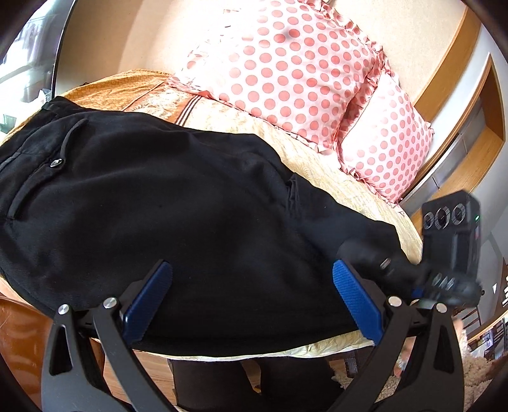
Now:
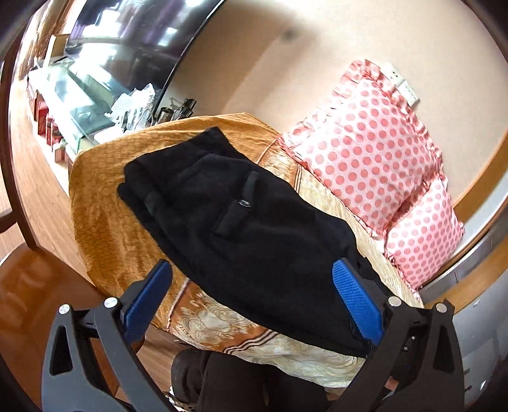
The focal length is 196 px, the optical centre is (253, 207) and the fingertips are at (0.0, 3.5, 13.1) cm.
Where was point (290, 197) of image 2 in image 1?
[138, 130]
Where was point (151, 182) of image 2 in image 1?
out of view
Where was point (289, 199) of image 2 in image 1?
[134, 132]
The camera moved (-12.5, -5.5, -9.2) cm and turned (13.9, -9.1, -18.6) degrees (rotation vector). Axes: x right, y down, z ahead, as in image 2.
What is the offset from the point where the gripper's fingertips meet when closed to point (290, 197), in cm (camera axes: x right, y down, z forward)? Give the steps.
Match in image 1: (138, 130)
Lens distortion: too large to triangulate
Depth ≈ 29.1 cm
Right of the camera = (x - centre x) * depth / focal length = (290 - 253) * 29.1 / 196 = 5.5 cm
Down from the camera = (y - centre y) * depth / focal length = (197 - 207) * 29.1 / 196 = -1.5 cm
Offset = (right, down, depth) - fingertips = (5.5, -1.5, 29.1) - (0.0, 3.5, 13.1) = (5.5, -5.0, 16.0) cm
Between the fingers? no
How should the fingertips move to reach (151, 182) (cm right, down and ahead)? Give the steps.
Match in image 1: out of view, so can't triangulate
Depth ≈ 15.6 cm
Right of the camera ≈ -9.0 cm
Down from the camera ≈ -2.2 cm
Offset = (right, down, depth) - fingertips = (-9.0, -2.2, 15.6) - (0.0, 3.5, 13.1) = (-9.0, -5.7, 2.5) cm
Between the fingers? no
